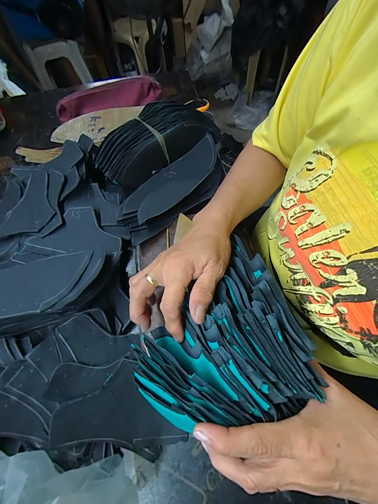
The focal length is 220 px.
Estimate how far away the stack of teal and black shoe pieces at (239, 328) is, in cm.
22.8
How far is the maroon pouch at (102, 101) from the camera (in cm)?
47.2
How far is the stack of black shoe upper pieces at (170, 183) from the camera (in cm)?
37.6
